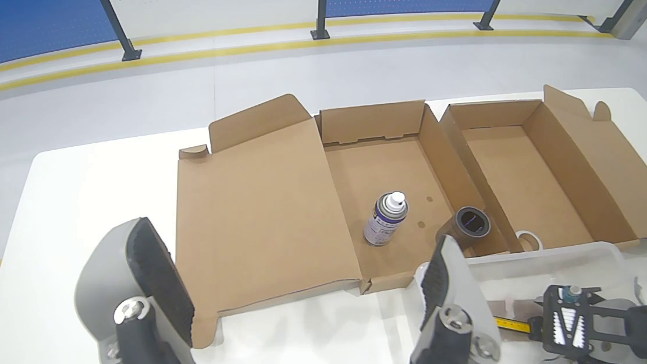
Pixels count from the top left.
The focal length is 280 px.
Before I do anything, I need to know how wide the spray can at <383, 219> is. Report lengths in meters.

Somewhere near 0.042 meters.

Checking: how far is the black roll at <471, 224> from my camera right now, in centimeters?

41.0 centimeters or so.

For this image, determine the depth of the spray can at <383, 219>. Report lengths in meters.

0.383 meters or so.

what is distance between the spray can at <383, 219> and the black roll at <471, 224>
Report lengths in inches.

approx 5.7 inches

